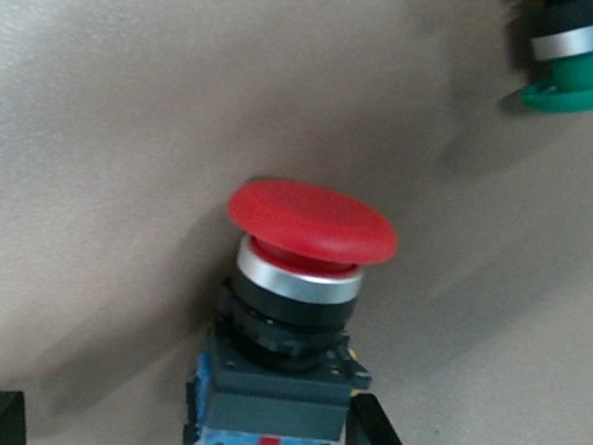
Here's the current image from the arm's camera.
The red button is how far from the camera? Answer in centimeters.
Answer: 12.0
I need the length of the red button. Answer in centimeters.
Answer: 3.9
